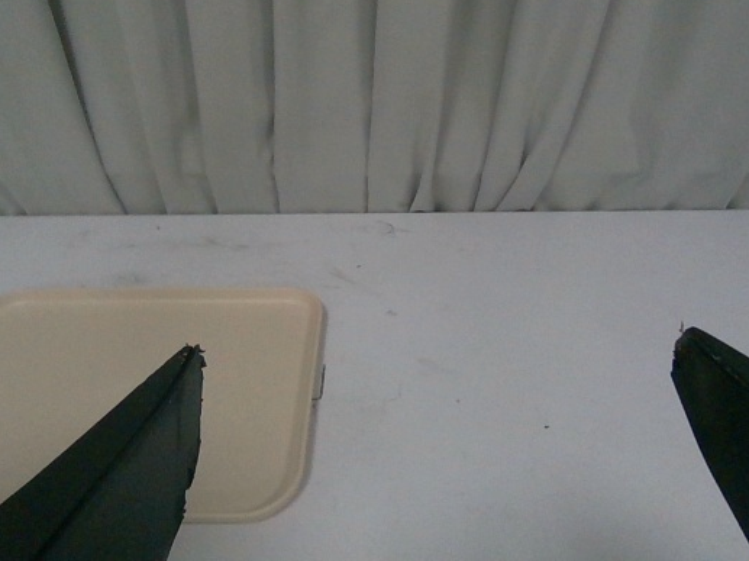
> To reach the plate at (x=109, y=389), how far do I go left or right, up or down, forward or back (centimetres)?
left: 21.0 centimetres / down: 26.7 centimetres / forward: 24.3 centimetres
